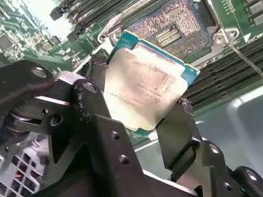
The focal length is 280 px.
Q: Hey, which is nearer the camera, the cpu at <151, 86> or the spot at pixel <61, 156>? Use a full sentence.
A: Of the cpu at <151, 86> and the spot at pixel <61, 156>, the lower depth value goes to the spot at pixel <61, 156>.
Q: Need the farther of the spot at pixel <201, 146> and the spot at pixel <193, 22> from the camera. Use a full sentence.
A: Between the spot at pixel <193, 22> and the spot at pixel <201, 146>, the one that lies farther from the camera is the spot at pixel <193, 22>.
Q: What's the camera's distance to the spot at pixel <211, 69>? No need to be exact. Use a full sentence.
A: The picture puts the spot at pixel <211, 69> at a depth of 25 cm.
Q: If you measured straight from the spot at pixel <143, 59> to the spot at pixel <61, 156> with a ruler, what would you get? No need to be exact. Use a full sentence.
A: Between the spot at pixel <143, 59> and the spot at pixel <61, 156>, the distance is 6 cm.
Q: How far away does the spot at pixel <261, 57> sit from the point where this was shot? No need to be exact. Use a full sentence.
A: The distance from the camera to the spot at pixel <261, 57> is 25 cm.
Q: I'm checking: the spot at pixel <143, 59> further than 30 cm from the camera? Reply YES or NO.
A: NO
